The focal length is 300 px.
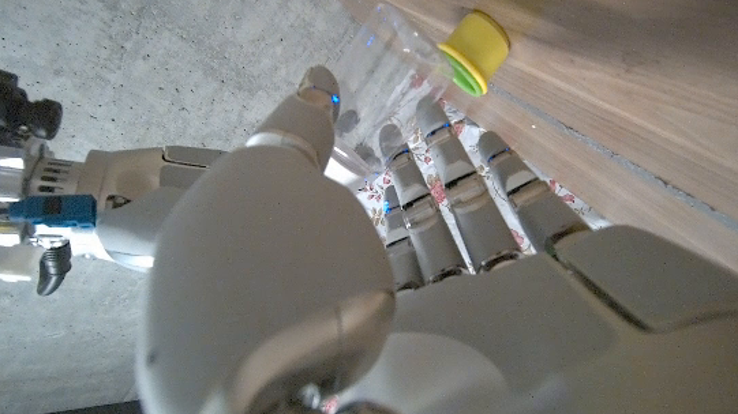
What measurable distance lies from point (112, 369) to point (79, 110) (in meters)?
0.90

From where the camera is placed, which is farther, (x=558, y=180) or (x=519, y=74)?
(x=558, y=180)

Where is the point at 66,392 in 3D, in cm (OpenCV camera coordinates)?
(-102.1, 57.8, 108.6)

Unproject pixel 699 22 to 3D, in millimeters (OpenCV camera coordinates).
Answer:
(120, -62, 104)

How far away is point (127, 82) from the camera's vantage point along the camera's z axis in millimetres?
656

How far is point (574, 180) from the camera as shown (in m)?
0.41

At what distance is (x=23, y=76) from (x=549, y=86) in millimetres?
859

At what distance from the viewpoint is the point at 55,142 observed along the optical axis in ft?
2.18

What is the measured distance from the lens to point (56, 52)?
0.59m

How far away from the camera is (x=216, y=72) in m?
0.71

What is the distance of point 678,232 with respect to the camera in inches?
10.69

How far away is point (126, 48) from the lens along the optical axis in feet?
2.04

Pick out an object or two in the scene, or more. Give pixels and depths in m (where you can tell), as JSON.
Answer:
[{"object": "small yellow cup", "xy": [474, 52], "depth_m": 0.221}, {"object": "clear plastic bottle", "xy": [379, 68]}]

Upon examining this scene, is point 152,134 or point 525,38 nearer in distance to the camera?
point 525,38

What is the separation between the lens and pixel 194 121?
2.480ft

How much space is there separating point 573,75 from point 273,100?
2.433ft

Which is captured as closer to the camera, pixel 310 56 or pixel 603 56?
pixel 603 56

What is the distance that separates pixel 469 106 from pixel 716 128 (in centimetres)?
43.3
